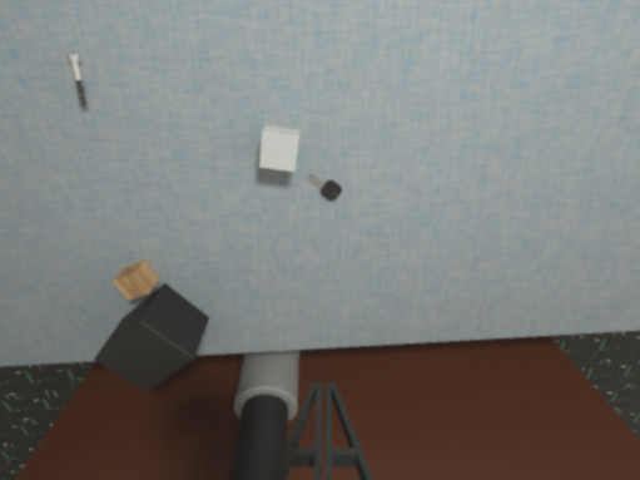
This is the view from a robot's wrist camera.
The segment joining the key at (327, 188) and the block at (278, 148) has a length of 7.2 centimeters.
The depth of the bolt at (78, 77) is 29.7 centimeters.
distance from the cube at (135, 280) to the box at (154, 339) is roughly 6.6 centimeters
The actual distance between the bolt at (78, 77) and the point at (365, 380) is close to 58.7 centimeters.
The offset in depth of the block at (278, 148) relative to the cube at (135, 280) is -6.5 centimeters.
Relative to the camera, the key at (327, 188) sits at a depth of 35.6 centimeters.
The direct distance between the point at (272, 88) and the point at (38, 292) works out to 36.5 centimeters.
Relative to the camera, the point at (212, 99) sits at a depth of 31.5 centimeters.
